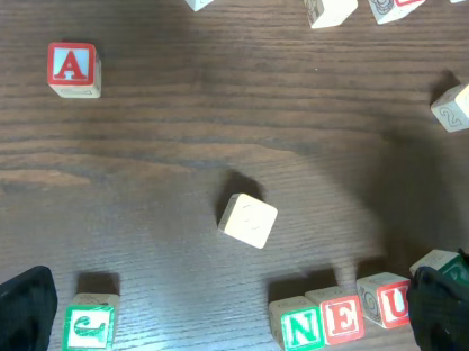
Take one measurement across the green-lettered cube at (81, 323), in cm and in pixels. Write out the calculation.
Actual size ≈ 3.1 cm
Opposite edges: (64, 321), (114, 327)
Size in pixels = √((114 − 64)² + (327 − 321)²) = 50 px
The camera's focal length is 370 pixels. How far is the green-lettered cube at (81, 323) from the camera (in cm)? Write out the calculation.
Distance from the camera = focal length × actual size / size in pixels = 370 × 3.1 / 50 = 22.9 cm
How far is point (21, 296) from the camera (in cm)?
8.4
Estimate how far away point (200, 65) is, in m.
0.293
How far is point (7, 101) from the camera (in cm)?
26.4
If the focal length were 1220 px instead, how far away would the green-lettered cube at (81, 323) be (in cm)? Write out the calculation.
Distance from the camera = focal length × actual size / size in pixels = 1220 × 3.1 / 50 = 75.6 cm
